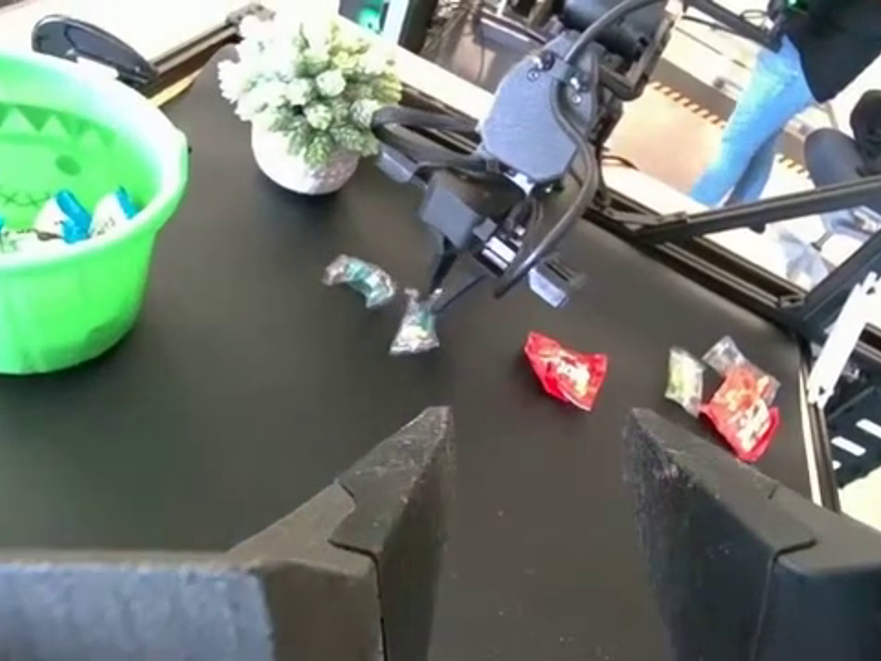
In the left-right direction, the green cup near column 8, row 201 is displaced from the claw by 32 centimeters to the left.
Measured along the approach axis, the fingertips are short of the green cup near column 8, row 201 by 28 centimeters.
